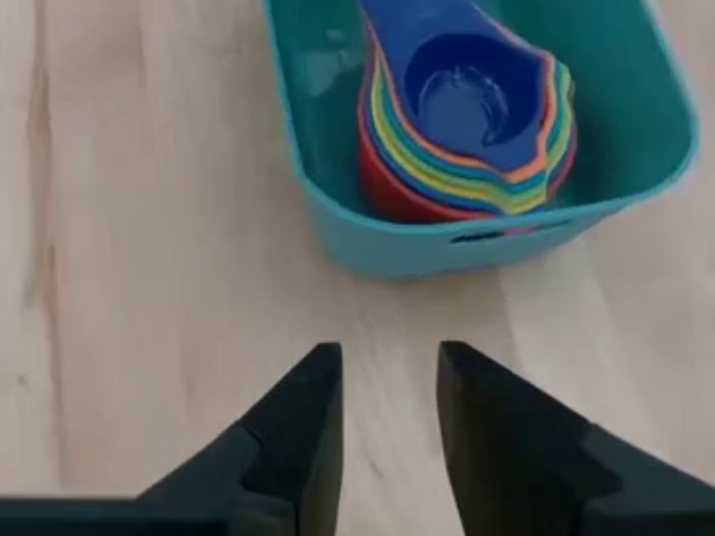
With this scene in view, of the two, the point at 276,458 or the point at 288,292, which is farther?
the point at 288,292

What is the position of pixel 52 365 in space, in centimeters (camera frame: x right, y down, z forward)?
(-12.1, 3.9, 24.6)

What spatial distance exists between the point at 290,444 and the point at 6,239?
24.3cm

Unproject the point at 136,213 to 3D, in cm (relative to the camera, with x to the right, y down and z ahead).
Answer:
(-9.7, -2.4, 27.3)

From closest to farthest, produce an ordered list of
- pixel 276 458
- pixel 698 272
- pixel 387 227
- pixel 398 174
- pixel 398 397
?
pixel 276 458
pixel 387 227
pixel 398 174
pixel 398 397
pixel 698 272

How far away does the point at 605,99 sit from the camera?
263 mm

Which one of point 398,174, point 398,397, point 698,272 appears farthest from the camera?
point 698,272

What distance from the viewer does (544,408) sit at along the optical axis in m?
0.079

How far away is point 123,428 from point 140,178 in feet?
0.358

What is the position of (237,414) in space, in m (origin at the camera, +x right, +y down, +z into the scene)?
(-0.047, 0.057, 0.247)

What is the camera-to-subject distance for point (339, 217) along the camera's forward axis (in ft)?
0.639

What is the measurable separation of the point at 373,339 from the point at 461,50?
118 millimetres

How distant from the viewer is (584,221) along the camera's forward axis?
22.2 cm

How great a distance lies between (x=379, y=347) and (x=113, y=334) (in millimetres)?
108

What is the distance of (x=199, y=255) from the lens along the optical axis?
0.269 metres

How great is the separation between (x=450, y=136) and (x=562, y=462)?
0.563 ft

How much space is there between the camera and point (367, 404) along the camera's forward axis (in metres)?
0.254

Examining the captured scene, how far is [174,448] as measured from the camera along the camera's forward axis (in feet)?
0.786

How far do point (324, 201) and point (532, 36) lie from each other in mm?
176

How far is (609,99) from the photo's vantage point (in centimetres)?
26.2

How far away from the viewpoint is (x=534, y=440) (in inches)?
2.76

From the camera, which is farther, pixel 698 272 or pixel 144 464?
pixel 698 272

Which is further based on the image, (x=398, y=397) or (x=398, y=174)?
(x=398, y=397)
